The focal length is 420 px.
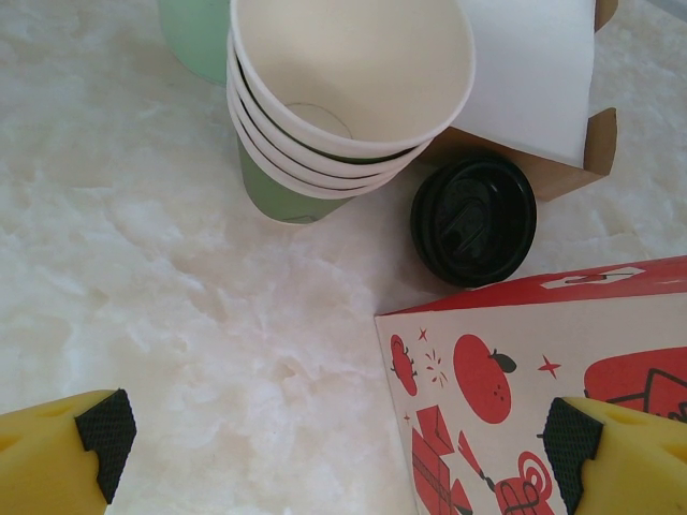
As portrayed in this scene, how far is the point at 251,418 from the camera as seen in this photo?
260 millimetres

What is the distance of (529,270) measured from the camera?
1.088ft

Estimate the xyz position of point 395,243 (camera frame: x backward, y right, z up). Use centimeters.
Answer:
(-30.6, 4.3, 1.3)

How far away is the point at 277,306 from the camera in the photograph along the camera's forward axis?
27.6cm

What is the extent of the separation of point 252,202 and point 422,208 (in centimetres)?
11.3

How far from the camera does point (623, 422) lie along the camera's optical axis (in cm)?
7.8

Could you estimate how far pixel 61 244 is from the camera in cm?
25.0

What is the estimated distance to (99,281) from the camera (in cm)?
25.2

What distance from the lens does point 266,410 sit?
0.864 feet

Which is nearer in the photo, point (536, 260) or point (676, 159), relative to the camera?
point (536, 260)

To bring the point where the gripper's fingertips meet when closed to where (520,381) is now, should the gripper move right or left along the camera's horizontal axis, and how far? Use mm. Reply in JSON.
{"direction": "right", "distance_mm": 69}

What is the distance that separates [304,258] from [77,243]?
13.9cm

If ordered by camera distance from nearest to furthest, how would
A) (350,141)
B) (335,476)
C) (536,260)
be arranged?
(350,141) < (335,476) < (536,260)

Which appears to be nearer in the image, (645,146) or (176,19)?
(176,19)

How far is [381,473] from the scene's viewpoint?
275 mm

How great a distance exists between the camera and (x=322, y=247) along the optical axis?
0.291 meters

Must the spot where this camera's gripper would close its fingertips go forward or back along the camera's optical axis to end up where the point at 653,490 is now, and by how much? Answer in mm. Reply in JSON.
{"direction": "back", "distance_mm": 29}

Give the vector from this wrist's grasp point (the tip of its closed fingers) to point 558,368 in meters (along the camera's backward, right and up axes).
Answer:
(-0.047, 0.074, -0.002)

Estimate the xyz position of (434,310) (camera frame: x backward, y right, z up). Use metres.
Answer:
(-0.215, 0.050, -0.025)

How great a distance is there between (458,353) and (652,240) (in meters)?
0.289

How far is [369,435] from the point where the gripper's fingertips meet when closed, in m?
0.201

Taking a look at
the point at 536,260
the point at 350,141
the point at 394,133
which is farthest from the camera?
the point at 536,260

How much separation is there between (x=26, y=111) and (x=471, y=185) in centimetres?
29.1

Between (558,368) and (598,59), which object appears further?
(598,59)

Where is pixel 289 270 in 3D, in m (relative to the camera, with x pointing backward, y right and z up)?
(-0.282, -0.031, -0.007)

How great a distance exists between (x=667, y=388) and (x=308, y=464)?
20.9 cm

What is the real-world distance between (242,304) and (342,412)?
0.096 metres
